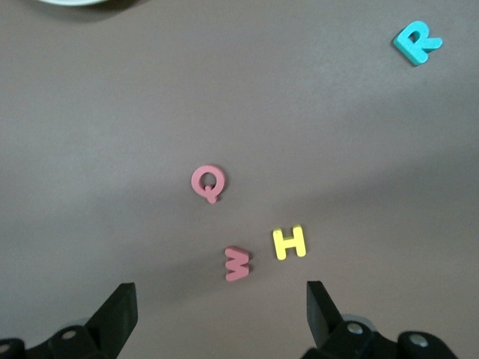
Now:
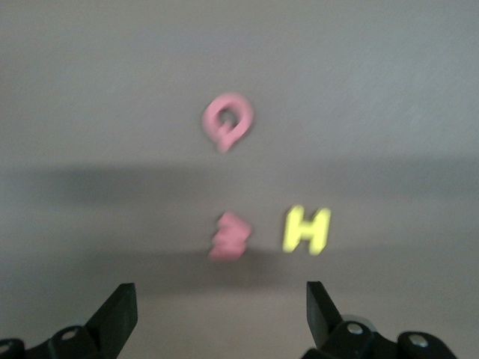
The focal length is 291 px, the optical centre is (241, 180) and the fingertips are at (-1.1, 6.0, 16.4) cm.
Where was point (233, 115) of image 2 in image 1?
[211, 177]
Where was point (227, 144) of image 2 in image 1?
[213, 197]
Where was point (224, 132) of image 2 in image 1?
[209, 190]
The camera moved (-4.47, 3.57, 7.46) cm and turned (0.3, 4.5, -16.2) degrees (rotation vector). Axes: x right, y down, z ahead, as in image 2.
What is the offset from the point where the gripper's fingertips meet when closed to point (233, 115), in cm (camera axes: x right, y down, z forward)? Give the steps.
Same point in image 1: (211, 177)
Lens distortion: small
Without the rotation = (211, 177) rotated by (-0.3, -4.5, 16.2) degrees = (190, 167)
Disparity in y = 167 - 115 = 52 px
Pixels from centre = 167 - 180 = -13 px
Depth = (focal length · move down - pixels from centre · move ahead) / disparity = (291 · 3.57 - (-13) · 7.46) / 52 = (1038.87 - (-96.98)) / 52 = 1135.85 / 52 = 21.8 cm
Right of the camera = (x - centre x) · depth / focal length = (233 - 241) · 21.8 / 291 = -0.6 cm
Down from the camera = (y - centre y) · depth / focal length = (115 - 180) · 21.8 / 291 = -4.9 cm
From the fingertips = (right, down, depth) - fingertips = (-0.6, -4.9, 21.8) - (-1.1, 6.0, 16.4) = (0.5, -10.9, 5.4) cm
Would the fingertips close on that exact spot? no
